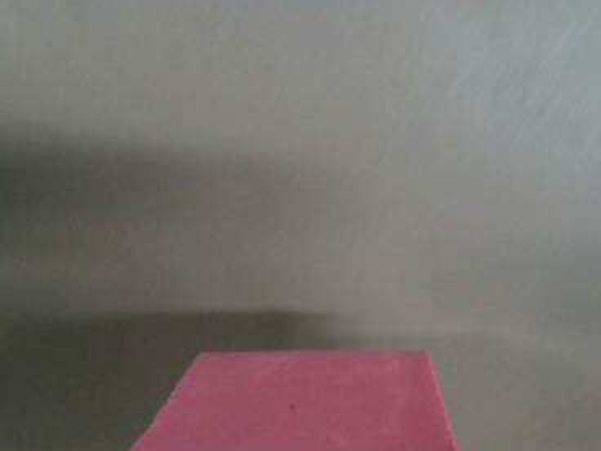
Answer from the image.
For this image, determine the depth of pixel (105, 435). -> about 22.6 cm
I'm wondering how far pixel (61, 123) is from pixel (69, 450). -> about 11.4 cm
Work out how much farther pixel (549, 435) lies from the camera than pixel (252, 392) does. -> about 8.8 cm
What's the distance to pixel (0, 4) from the camera position? -> about 20.7 cm
Where along the depth axis is pixel (61, 123), counting from the camera? -> about 21.0 cm
What's the distance from my viewpoint to pixel (69, 450)? -> about 22.7 cm
